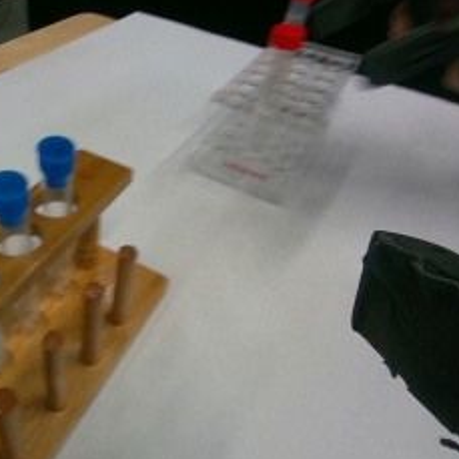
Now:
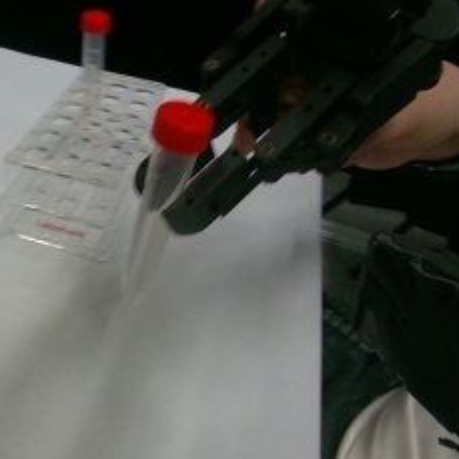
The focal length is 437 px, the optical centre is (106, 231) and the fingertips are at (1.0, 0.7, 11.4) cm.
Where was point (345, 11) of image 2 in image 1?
out of view
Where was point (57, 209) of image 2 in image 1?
[243, 152]
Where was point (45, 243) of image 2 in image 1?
[226, 182]
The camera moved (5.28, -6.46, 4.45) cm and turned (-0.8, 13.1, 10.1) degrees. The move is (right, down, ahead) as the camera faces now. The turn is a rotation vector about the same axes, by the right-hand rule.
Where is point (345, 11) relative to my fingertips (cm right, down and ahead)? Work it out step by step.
In image 1: out of view, so can't triangulate
Estimated depth ≈ 17.3 cm
Right of the camera ≈ 9.6 cm
Down from the camera ≈ -8.8 cm
Offset = (right, down, depth) − fingertips = (9.6, -8.8, 17.3) − (1.0, 0.7, 11.4) = (8.6, -9.5, 5.9) cm
Between the fingers? no
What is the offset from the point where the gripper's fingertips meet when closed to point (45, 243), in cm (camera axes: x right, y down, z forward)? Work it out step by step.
In image 1: (226, 182)
Lens distortion: small
Without the rotation = (226, 182) rotated by (0.8, -13.1, -10.1) degrees = (113, 166)
Parallax in y = 166 − 243 = -77 px
Pixels from centre = 166 − 231 = -65 px
Depth = (focal length × move down − pixels from centre × move ahead) ÷ parallax = (437 × (-6.46) − (-65) × 4.45) ÷ (-77) = (-2823.02 − (-289.25)) ÷ (-77) = -2533.77 ÷ (-77) = 32.9 cm
Right of the camera = (x − centre x) × depth ÷ focal length = (45 − 106) × 32.9 ÷ 437 = -4.6 cm
Down from the camera = (y − centre y) × depth ÷ focal length = (243 − 231) × 32.9 ÷ 437 = 0.9 cm
Offset = (right, down, depth) − fingertips = (-4.6, 0.9, 32.9) − (1.0, 0.7, 11.4) = (-5.6, 0.2, 21.5) cm
Between the fingers? no
